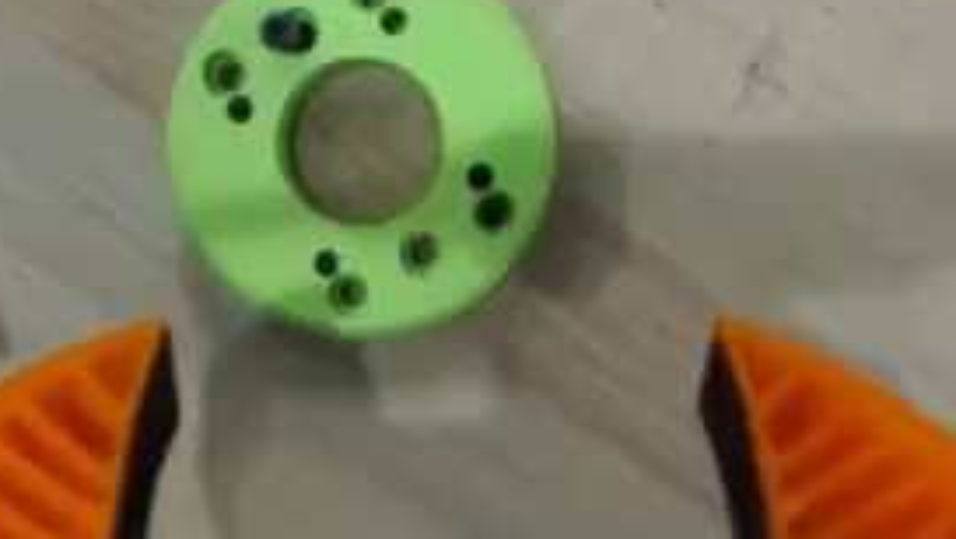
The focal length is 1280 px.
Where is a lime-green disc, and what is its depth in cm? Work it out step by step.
Pixel: (351, 5)
Edges: (169, 143), (555, 143)
Span in the image = 555 − 169 = 386 px
Real span ≈ 8.8 cm
Distance from the camera = focal length × real span ÷ span in the image = 1280 × 8.8 ÷ 386 = 29.2 cm
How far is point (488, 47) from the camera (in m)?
0.288
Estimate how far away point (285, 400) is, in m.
0.316
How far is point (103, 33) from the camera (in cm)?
31.0
